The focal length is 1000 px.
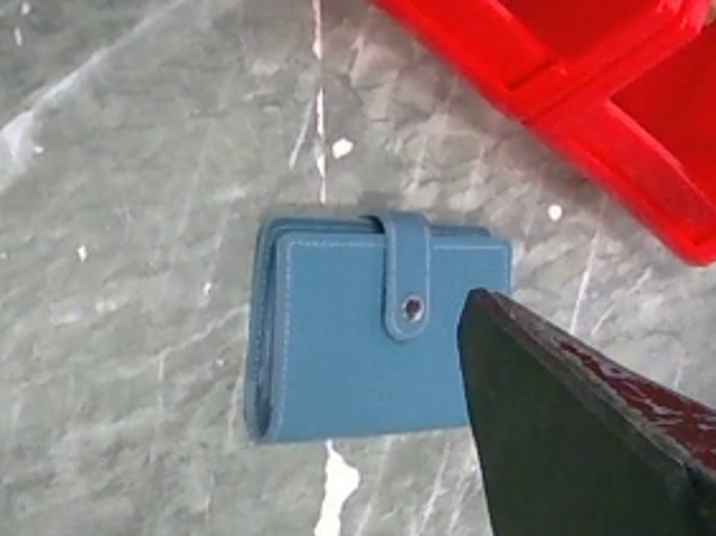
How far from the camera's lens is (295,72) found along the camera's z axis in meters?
0.35

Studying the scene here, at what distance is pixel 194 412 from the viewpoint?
343mm

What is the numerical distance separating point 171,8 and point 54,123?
2.19 inches

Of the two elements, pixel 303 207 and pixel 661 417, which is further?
pixel 303 207

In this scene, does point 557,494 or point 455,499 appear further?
point 455,499

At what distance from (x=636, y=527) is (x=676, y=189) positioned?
1.101 ft

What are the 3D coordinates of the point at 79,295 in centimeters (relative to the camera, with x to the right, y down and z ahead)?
(-8.9, 0.9, 31.3)

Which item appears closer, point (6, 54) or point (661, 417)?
point (661, 417)

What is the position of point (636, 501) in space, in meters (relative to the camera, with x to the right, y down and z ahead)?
(0.025, 0.021, 0.095)

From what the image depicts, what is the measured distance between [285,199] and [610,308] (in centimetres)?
17.6

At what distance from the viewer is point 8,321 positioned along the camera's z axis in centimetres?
30.1

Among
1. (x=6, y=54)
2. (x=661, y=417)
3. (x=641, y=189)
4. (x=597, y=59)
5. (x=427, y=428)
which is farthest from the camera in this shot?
(x=641, y=189)

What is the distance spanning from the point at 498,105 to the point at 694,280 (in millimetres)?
167

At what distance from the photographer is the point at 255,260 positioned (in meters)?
0.35

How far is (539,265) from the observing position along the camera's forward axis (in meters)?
0.43

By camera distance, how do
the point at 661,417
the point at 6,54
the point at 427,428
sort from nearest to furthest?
the point at 661,417, the point at 6,54, the point at 427,428

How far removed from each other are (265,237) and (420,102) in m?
0.09

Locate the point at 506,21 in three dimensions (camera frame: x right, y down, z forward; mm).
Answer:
(51, -85, 345)

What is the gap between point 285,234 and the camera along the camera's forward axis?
0.34 m

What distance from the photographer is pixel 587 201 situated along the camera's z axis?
44.4 centimetres

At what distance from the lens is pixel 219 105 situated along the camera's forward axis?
1.099 ft

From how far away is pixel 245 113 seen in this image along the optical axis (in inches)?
13.42

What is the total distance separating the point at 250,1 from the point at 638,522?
27.6 centimetres
